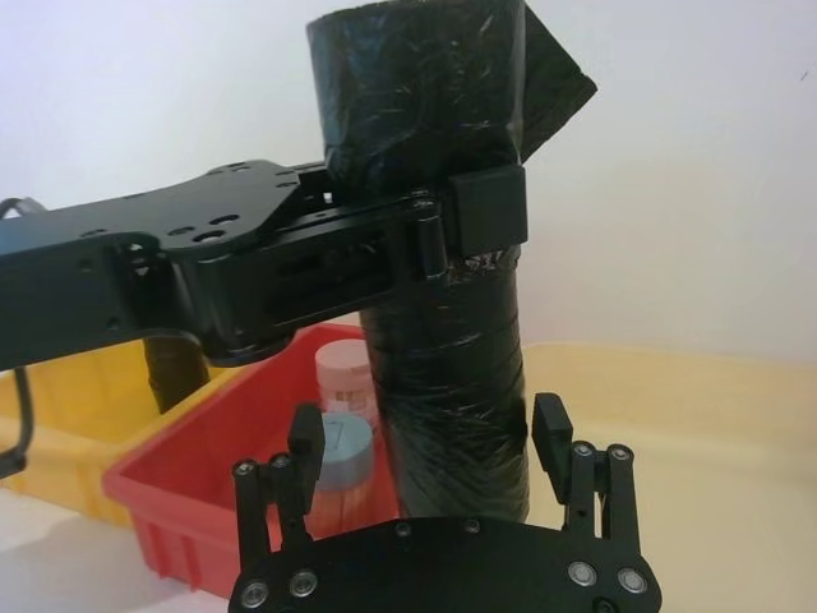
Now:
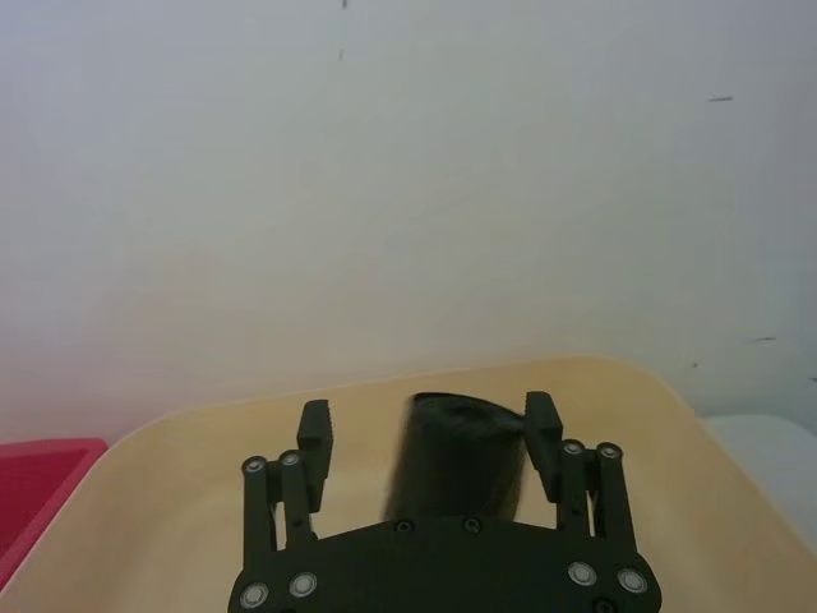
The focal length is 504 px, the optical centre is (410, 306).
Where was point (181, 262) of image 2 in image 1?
[584, 227]
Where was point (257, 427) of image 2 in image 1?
[614, 375]
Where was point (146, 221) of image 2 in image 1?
[570, 188]
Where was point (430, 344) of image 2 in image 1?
[784, 347]
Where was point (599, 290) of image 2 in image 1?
out of view
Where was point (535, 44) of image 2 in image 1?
out of view
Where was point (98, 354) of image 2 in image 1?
hidden
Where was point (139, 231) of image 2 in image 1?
[561, 195]
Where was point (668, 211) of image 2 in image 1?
out of view
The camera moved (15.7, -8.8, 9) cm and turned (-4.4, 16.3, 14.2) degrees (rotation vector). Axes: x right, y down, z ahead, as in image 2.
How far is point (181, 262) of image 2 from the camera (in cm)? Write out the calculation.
In image 1: (584, 227)
Lens distortion: small
With the camera's turn undone = (584, 227) rotated by (4.4, -16.3, -14.2) degrees = (409, 170)
Disparity in x = 409 - 181 = 228 px
Pixels from centre = 409 - 410 = -1 px
Depth = (focal length * move right - pixels from centre * move ahead) / disparity = (504 * 15.7 - (-1) * 9) / 228 = (7912.8 - (-9)) / 228 = 7921.8 / 228 = 34.7 cm
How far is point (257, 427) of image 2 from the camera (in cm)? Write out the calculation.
In image 1: (614, 375)
Lens distortion: small
With the camera's turn undone = (614, 375) rotated by (4.4, -16.3, -14.2) degrees = (466, 301)
Disparity in x = 466 - 257 = 209 px
Pixels from centre = 466 - 410 = 56 px
Depth = (focal length * move right - pixels from centre * move ahead) / disparity = (504 * 15.7 - 56 * 9) / 209 = (7912.8 - 504) / 209 = 7408.8 / 209 = 35.4 cm
